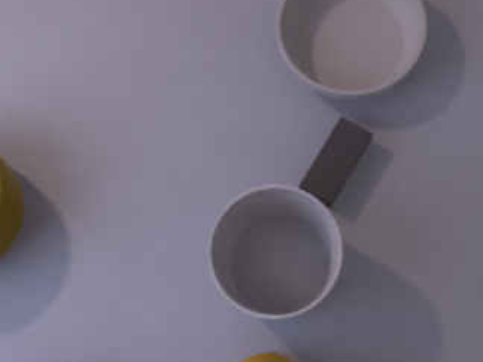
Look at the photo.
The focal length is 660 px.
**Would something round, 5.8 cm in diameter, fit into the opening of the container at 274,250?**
Yes

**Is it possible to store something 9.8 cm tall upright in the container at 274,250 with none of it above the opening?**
No

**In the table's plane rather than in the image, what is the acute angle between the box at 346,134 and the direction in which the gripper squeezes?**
60 deg

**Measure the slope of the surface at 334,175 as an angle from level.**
1 deg

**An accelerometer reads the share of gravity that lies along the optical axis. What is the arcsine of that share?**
74 deg

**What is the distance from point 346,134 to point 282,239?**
9.3 cm

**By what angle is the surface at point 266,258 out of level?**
0 deg

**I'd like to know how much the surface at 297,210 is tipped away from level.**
85 deg

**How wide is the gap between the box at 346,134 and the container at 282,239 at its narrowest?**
1.5 cm

